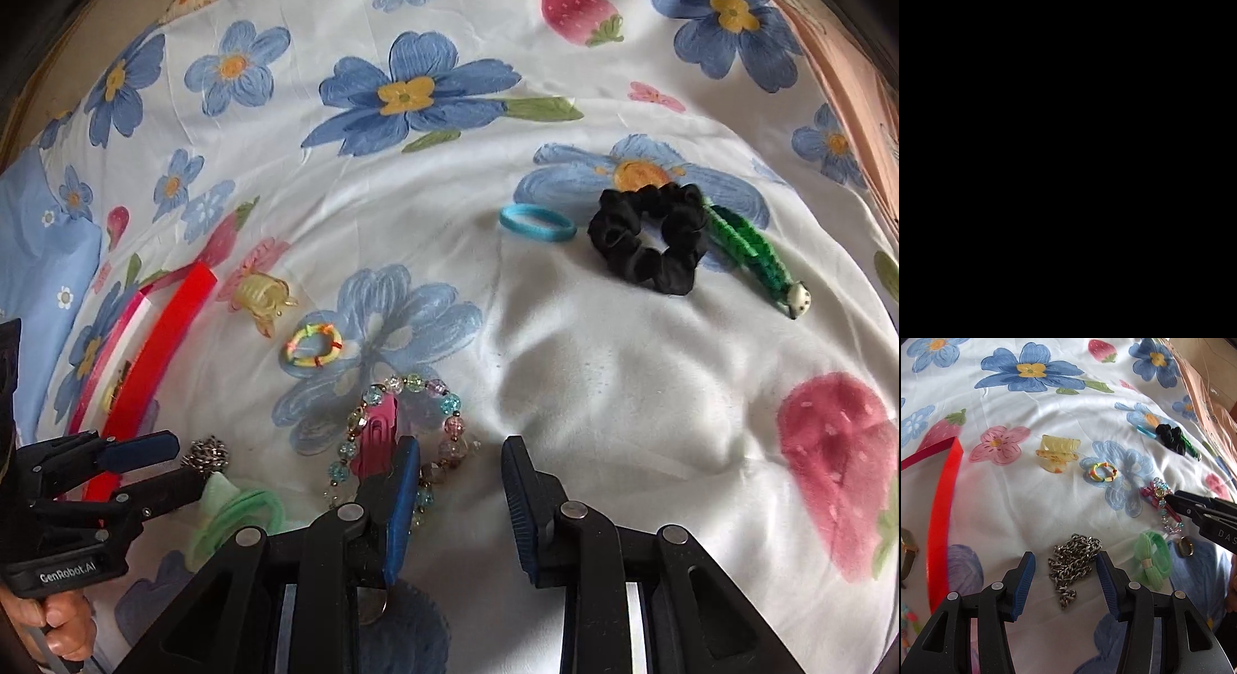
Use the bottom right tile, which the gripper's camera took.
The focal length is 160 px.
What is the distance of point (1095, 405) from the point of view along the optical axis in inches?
9.98

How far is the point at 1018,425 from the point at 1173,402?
0.605m

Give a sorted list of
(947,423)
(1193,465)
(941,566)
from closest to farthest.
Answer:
(941,566)
(947,423)
(1193,465)

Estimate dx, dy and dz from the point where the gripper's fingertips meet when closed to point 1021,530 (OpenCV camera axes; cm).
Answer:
(-3.6, -2.2, 0.0)

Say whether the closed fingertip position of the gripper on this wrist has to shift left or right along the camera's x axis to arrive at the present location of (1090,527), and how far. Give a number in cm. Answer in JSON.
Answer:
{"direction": "right", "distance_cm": 2.2}

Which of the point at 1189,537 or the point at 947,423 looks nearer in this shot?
the point at 1189,537

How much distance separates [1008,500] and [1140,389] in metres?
0.626

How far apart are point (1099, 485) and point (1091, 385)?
0.323m

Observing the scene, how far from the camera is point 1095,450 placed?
18.8 centimetres

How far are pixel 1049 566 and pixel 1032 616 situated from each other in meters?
0.041

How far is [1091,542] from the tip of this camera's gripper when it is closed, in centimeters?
2.5

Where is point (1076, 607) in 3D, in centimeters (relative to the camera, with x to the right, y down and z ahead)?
(0.6, 7.3, 9.9)

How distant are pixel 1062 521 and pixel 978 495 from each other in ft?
0.286

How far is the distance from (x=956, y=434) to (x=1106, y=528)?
0.242 meters

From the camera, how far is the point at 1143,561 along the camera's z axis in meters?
0.107

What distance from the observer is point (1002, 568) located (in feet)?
0.357

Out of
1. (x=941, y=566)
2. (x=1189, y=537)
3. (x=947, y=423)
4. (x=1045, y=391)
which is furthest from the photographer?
(x=1045, y=391)

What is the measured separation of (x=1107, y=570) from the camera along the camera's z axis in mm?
89

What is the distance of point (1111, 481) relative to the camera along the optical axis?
0.554 feet

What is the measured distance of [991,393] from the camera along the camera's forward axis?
23.7cm

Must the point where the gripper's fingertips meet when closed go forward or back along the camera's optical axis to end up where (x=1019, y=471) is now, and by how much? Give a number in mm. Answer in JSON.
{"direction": "forward", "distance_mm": 32}

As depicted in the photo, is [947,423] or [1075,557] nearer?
[1075,557]

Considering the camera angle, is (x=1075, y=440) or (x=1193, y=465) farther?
(x=1193, y=465)

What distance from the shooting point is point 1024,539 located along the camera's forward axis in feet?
0.408

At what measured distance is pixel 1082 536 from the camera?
131 mm

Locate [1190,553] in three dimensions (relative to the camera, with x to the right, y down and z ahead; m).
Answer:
(0.132, 0.050, 0.131)

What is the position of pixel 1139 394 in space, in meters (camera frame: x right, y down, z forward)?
(0.223, -0.358, 0.383)
